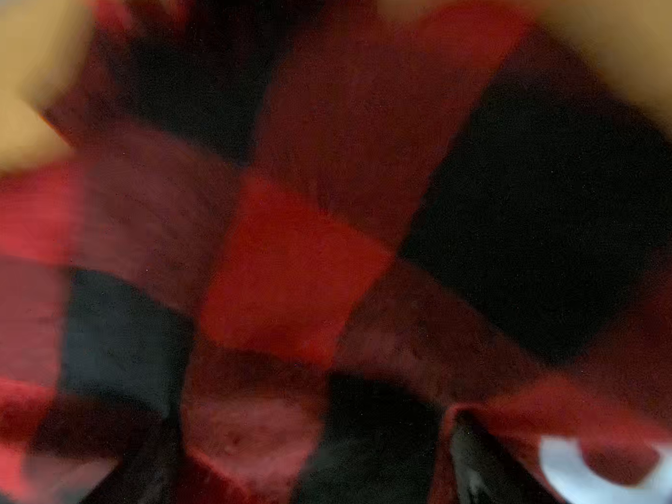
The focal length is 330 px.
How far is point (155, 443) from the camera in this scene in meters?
0.077

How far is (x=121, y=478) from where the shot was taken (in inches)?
2.55

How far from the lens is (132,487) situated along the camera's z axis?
6.6cm

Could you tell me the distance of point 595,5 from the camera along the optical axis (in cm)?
12.9

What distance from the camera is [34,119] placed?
0.138 metres

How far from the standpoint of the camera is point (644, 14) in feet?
0.425

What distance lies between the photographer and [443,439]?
99mm

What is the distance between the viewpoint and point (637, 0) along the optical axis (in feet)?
0.422
